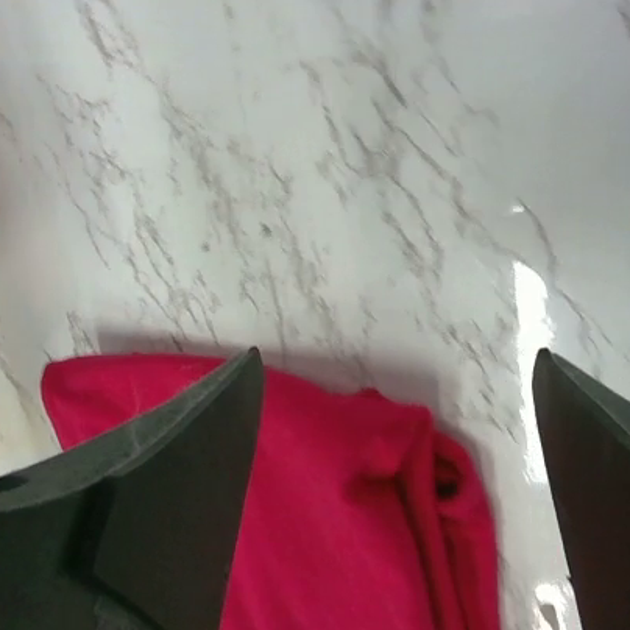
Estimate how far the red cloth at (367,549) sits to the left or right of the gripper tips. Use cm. Just about 1.2 cm to the left.
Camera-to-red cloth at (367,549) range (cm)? Close to 22.1 cm.
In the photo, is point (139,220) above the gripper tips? Yes.
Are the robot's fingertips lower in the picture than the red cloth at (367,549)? No.
